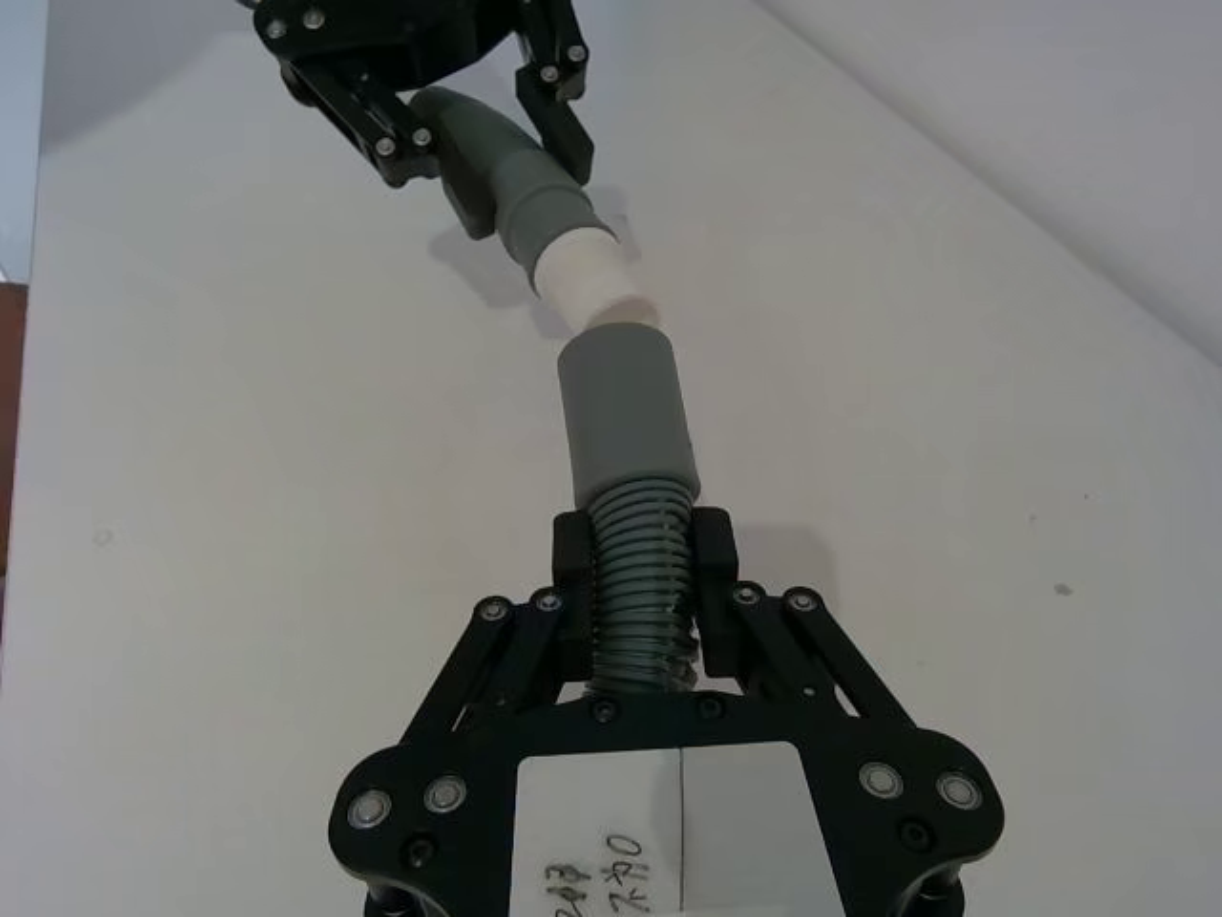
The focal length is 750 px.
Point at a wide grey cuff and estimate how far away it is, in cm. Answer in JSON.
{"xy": [629, 409], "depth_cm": 17.2}
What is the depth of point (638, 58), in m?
0.500
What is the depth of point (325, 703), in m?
0.244
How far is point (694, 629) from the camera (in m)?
0.154
